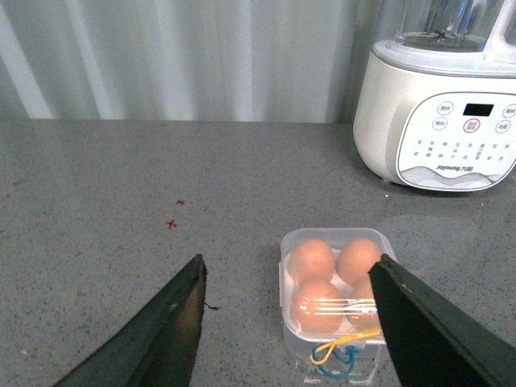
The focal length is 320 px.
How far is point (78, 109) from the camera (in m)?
0.682
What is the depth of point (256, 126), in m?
0.671
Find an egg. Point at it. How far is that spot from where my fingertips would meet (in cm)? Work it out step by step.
Where the fingertips would meet: pixel (285, 266), depth ≈ 10.2 cm
Egg: pixel (360, 254), depth ≈ 28.1 cm
Ahead = object depth - fingertip depth = 28.1 - 10.2 = 17.9 cm
Right of the fingertips ≈ 8.1 cm
Down from the fingertips ≈ 2.7 cm
Distance = √(ahead² + right² + down²) = √(17.9² + 8.1² + 2.7²) = 19.8 cm
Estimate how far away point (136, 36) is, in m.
0.599
